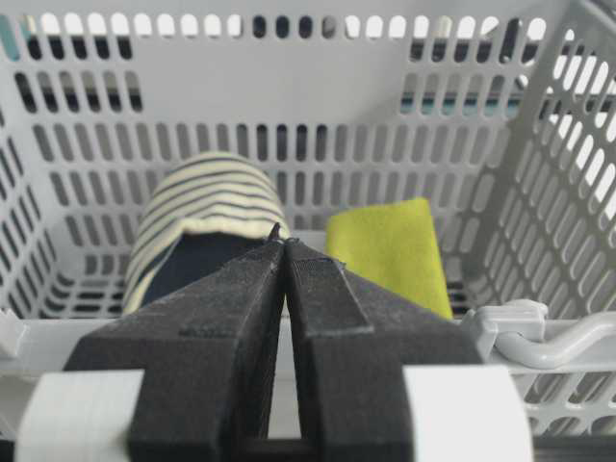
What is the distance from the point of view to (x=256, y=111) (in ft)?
1.52

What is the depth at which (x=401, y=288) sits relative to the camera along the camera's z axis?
15.48 inches

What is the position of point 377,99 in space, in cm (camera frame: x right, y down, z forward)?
(6.0, -9.5, 45.8)

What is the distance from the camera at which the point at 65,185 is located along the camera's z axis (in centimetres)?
50.5

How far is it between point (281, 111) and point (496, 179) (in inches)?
7.23

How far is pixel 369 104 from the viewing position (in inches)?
18.15

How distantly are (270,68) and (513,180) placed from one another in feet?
0.67

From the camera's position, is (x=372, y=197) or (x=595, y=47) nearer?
(x=595, y=47)

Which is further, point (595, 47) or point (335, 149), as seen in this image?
point (335, 149)

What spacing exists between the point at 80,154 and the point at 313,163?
7.36 inches

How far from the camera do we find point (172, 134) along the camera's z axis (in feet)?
1.56

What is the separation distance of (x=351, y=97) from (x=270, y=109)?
0.201 feet

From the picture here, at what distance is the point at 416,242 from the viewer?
1.364ft

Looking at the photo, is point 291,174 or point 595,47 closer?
point 595,47

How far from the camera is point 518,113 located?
1.516 ft

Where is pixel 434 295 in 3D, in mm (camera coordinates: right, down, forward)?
(86, 43, 384)

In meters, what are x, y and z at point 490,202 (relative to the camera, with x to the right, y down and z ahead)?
(0.160, -0.020, 0.507)

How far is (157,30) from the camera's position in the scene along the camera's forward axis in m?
0.41

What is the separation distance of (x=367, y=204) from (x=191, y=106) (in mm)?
174

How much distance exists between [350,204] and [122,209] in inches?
7.72

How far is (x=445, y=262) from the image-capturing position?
0.55m
